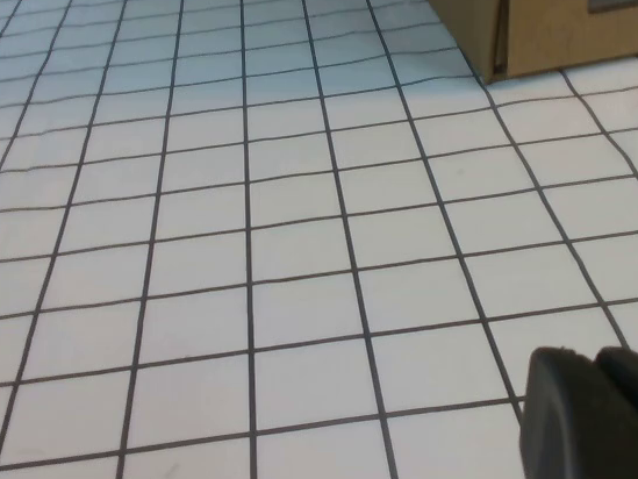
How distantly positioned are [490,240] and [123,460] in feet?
0.611

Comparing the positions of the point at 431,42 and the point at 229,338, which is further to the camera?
the point at 431,42

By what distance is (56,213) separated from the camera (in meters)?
0.374

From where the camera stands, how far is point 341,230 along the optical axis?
1.126 feet

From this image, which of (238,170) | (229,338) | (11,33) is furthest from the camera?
(11,33)

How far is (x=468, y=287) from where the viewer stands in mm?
307

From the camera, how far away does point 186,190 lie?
0.380 metres

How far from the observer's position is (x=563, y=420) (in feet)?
0.296

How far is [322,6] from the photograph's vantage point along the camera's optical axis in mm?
542

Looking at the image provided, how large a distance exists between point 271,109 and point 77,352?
0.659 feet

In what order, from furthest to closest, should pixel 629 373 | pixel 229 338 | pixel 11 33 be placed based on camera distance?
pixel 11 33 > pixel 229 338 > pixel 629 373

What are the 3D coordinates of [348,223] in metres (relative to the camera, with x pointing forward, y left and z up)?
(0.347, -0.014, 0.008)

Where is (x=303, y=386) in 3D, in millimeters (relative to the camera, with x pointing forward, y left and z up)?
(274, 6, -58)

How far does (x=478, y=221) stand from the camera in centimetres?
33.9

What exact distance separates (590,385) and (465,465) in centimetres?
15.6

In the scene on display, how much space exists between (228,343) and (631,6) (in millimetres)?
304

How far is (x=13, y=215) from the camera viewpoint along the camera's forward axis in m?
0.377

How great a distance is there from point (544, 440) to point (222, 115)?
36.0 centimetres

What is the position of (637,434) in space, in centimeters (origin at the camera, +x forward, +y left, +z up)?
(8.6, -3.8, -2.4)

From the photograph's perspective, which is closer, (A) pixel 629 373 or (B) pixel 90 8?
(A) pixel 629 373

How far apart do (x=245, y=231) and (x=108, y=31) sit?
0.278 meters

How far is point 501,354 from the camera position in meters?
0.279
